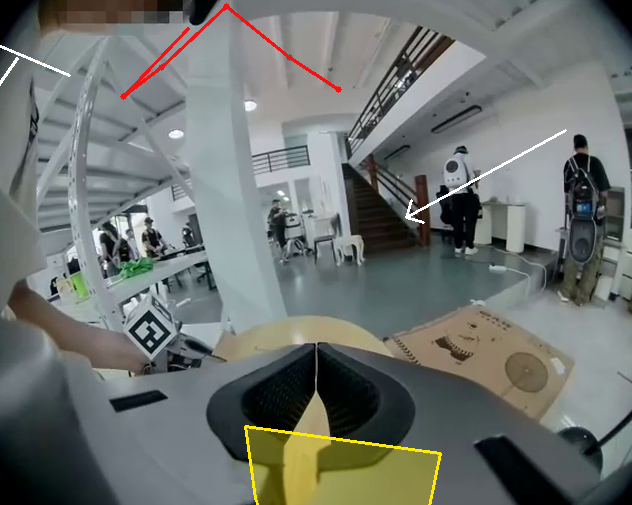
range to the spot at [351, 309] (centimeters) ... 146
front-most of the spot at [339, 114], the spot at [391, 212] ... spot at [391, 212]
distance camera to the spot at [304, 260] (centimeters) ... 337
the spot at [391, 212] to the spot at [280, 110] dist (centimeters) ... 482
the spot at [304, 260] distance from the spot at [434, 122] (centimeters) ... 407
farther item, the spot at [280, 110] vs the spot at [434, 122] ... spot at [280, 110]
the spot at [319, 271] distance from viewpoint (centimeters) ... 259
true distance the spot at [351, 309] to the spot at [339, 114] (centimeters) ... 648
